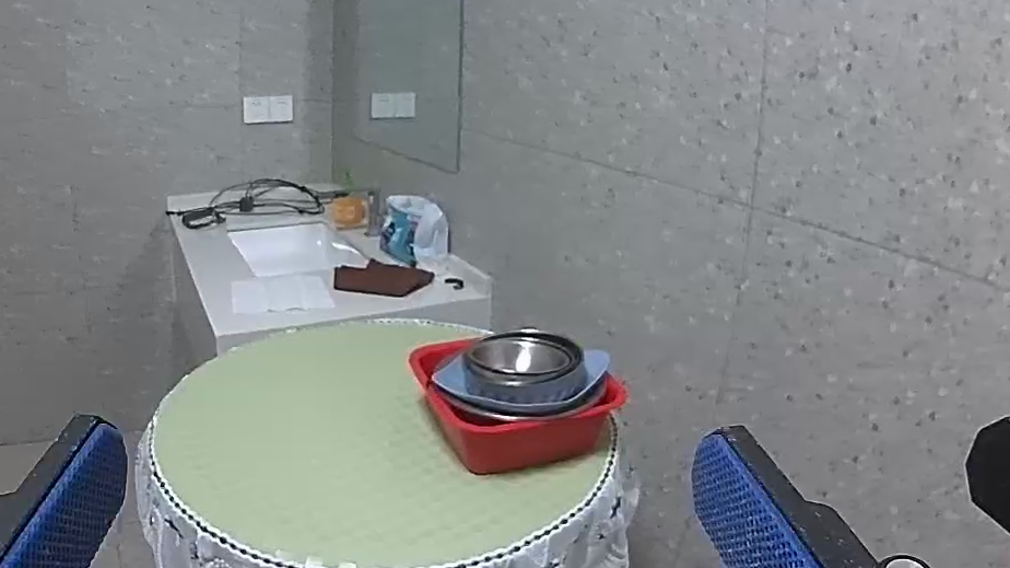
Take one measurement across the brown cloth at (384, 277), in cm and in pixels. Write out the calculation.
Actual span ≈ 23.6 cm
Opposite edges: (333, 271), (430, 284)
Apparent span = √((430 - 333)² + (284 - 271)²) = 98 px
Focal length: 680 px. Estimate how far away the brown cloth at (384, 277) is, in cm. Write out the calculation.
Depth = focal length · actual span / apparent span = 680 · 23.6 / 98 = 163.8 cm
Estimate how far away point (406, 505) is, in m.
0.681
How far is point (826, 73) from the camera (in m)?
0.707
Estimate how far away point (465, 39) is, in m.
1.504
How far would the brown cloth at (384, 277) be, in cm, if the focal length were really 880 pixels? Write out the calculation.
Depth = focal length · actual span / apparent span = 880 · 23.6 / 98 = 211.9 cm
